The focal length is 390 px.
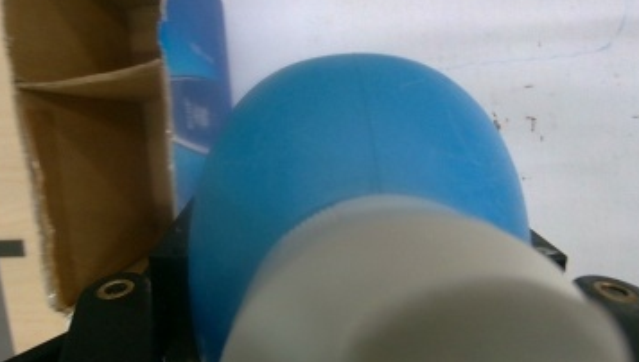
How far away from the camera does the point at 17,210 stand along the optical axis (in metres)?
0.43

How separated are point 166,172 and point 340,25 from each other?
230 millimetres

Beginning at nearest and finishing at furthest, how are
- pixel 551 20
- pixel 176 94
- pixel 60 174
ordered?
pixel 176 94, pixel 60 174, pixel 551 20

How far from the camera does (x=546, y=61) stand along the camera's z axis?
14.89 inches

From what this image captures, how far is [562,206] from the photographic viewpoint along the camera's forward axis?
391 mm

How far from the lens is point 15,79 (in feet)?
0.76

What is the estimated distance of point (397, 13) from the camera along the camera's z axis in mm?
378

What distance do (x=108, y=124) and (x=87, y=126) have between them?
31mm

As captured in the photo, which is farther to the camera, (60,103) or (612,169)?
(612,169)

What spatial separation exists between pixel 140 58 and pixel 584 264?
488 mm

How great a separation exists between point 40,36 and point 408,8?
308 mm

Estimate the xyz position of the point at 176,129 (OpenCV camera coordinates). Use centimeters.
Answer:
(-9.0, -3.2, 24.1)

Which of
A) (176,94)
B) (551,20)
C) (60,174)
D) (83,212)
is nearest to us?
(176,94)

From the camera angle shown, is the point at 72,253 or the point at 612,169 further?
the point at 612,169

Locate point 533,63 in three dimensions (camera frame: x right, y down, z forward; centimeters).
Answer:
(20.2, -11.1, 37.9)

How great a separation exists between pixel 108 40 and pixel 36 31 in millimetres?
92

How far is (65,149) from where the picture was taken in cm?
27.2

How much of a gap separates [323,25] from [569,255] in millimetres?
332

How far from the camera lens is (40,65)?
0.837 ft

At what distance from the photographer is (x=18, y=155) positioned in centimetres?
42.3

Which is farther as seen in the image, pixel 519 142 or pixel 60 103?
pixel 519 142

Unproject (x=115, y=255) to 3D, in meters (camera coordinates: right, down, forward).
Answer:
(-0.175, 0.064, 0.323)

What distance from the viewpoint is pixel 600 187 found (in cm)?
38.8
